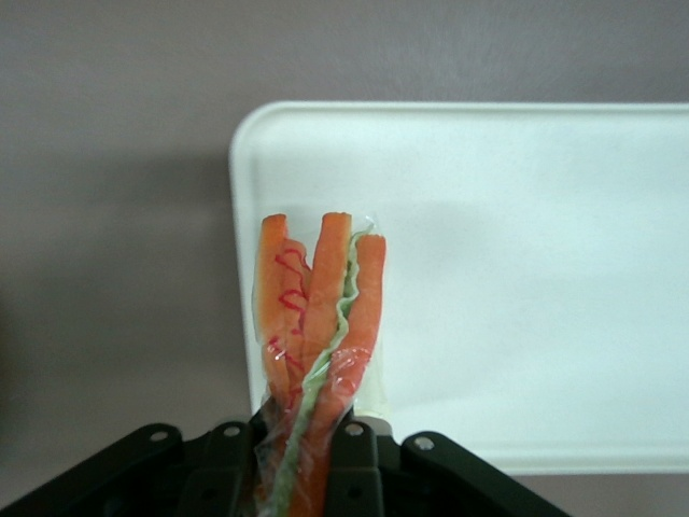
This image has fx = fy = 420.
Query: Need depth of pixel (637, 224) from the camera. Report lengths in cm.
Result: 26.7 centimeters.
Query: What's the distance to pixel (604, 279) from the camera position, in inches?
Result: 11.0 inches or so.
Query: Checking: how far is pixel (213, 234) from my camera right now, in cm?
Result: Roughly 26.5 centimeters.
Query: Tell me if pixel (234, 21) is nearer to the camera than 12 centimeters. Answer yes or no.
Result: no
